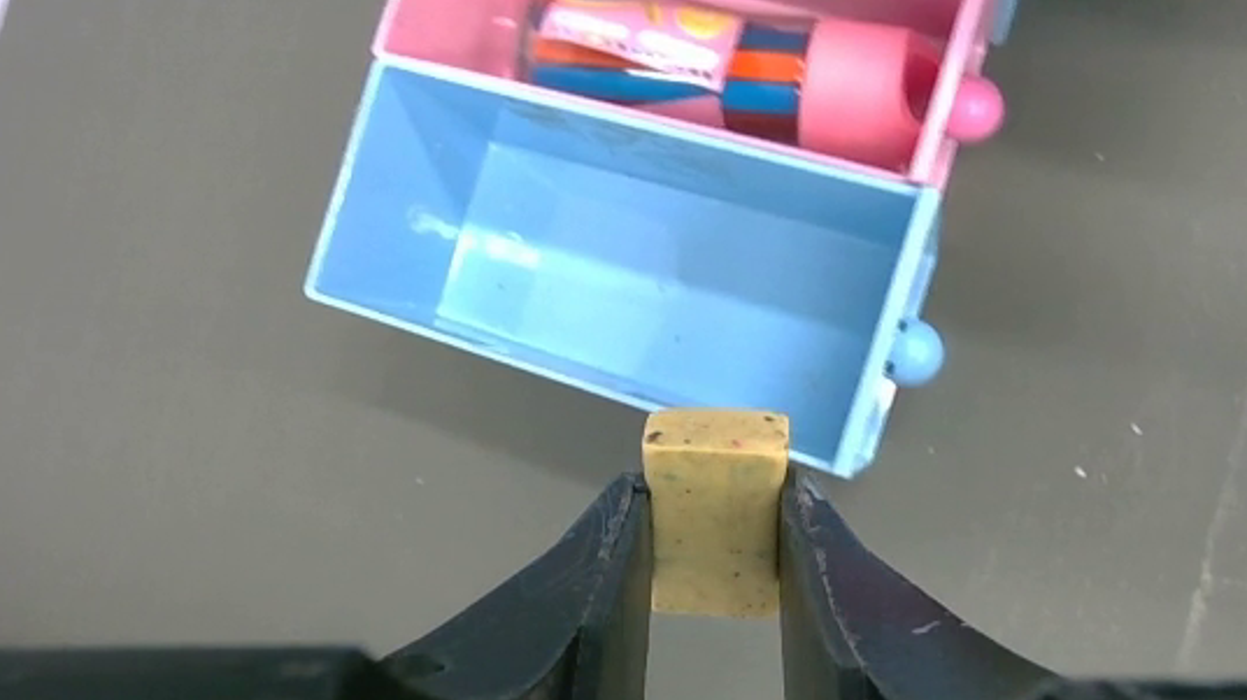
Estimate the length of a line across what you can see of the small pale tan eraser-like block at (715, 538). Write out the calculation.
Real span ≈ 3.3 cm
Endpoints: (715, 410), (715, 615)
Apparent span = 615 - 410 = 205 px
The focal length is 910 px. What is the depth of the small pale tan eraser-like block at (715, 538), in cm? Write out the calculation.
Depth = focal length * real span / apparent span = 910 * 3.3 / 205 = 14.6 cm
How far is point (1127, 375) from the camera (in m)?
0.280
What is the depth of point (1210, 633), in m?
0.267
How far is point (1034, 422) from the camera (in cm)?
28.5
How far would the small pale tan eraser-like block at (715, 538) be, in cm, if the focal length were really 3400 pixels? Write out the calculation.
Depth = focal length * real span / apparent span = 3400 * 3.3 / 205 = 54.7 cm
